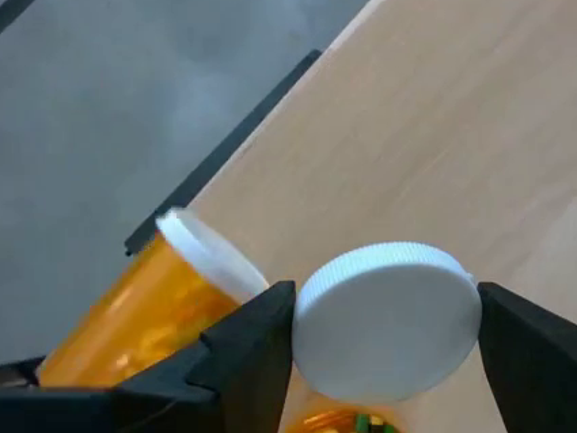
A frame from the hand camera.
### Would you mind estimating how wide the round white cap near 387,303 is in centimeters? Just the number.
4.2

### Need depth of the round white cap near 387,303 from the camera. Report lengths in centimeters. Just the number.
9.4

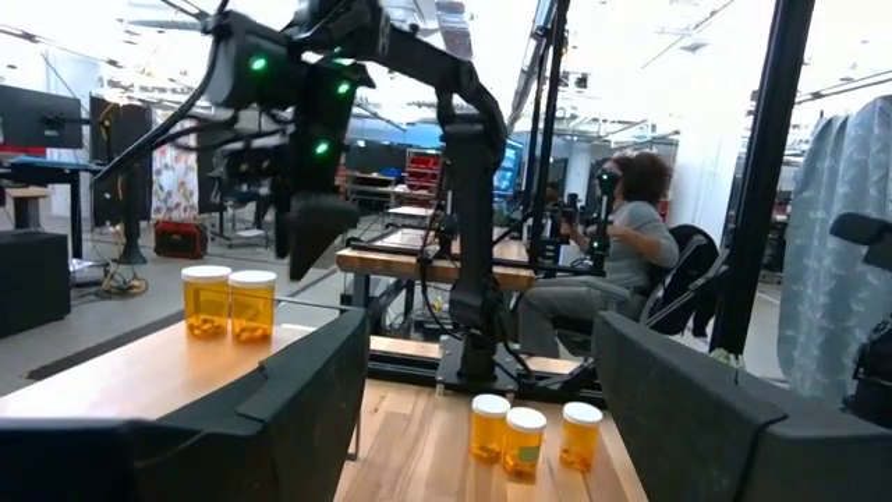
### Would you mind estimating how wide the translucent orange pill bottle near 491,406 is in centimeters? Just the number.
4.0

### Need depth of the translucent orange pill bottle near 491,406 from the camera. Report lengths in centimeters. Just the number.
54.0

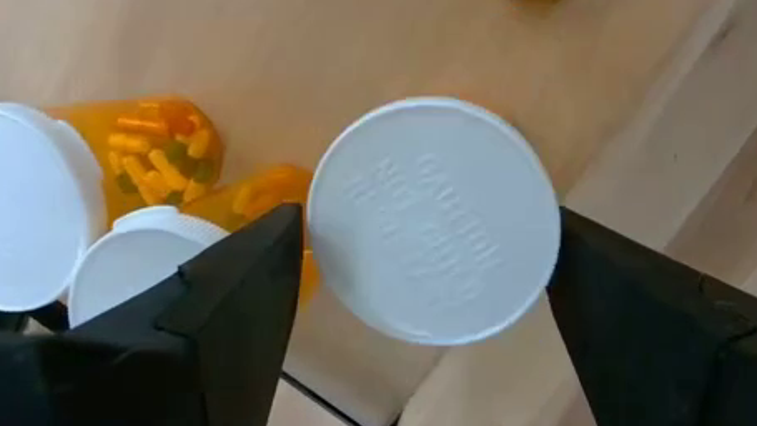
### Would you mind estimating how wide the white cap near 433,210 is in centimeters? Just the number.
4.2

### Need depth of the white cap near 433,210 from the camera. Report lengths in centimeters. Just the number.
8.9

